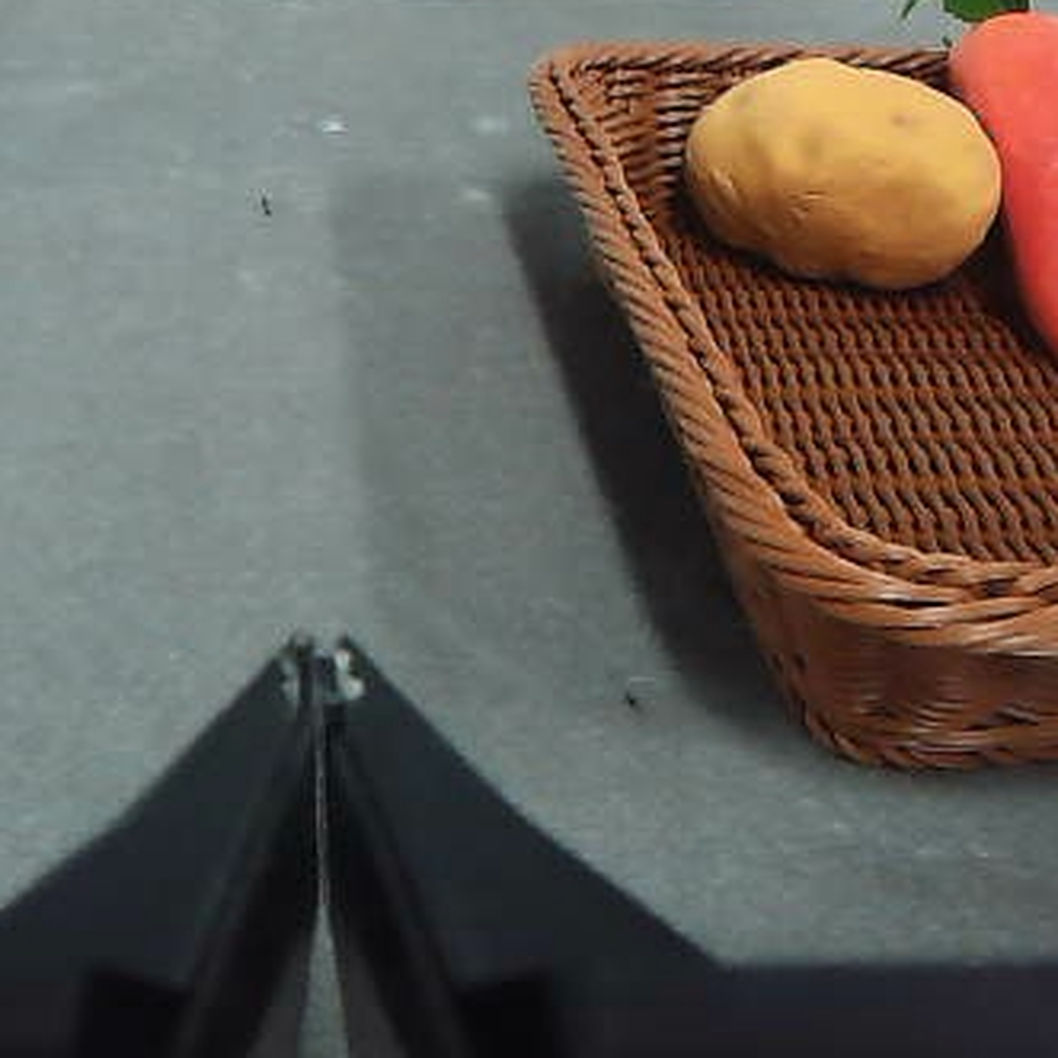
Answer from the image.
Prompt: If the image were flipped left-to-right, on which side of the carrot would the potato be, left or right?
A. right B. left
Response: A. right

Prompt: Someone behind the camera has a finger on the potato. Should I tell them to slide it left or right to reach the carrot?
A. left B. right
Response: B. right

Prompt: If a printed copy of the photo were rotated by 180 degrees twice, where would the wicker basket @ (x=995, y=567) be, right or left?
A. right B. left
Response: A. right

